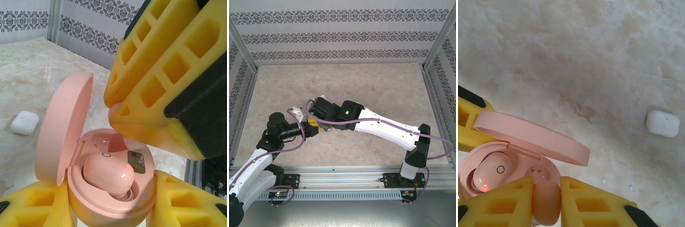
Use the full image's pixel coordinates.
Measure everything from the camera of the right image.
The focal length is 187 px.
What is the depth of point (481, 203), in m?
0.065
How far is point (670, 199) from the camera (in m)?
0.335
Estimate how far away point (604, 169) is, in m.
0.334
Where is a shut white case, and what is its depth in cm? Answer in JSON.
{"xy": [662, 122], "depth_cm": 33.9}
